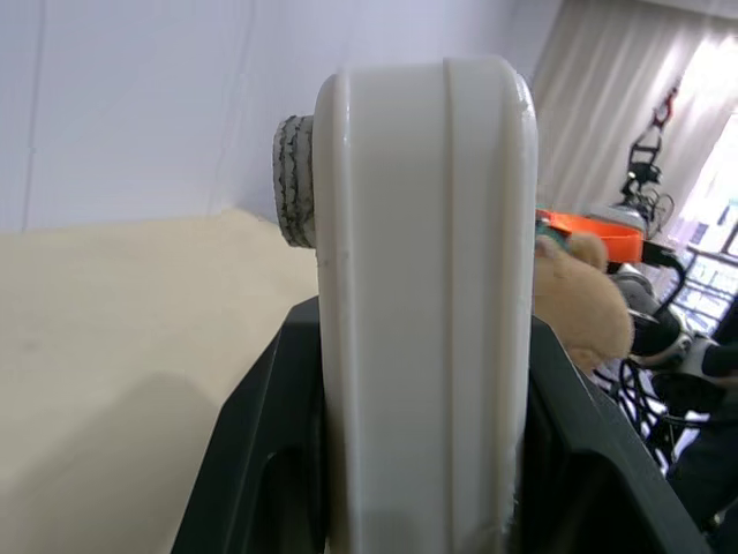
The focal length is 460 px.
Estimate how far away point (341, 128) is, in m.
0.061
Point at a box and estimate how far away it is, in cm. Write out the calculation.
Location: (427, 299)
Endpoints: (319, 310), (531, 302)
Apparent size = √((531 − 319)² + (310 − 302)²) = 212 px
Real size ≈ 2.9 cm
Depth = focal length × real size ÷ apparent size = 460 × 2.9 ÷ 212 = 6.3 cm
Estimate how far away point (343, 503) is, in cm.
6.3
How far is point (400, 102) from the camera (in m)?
0.061
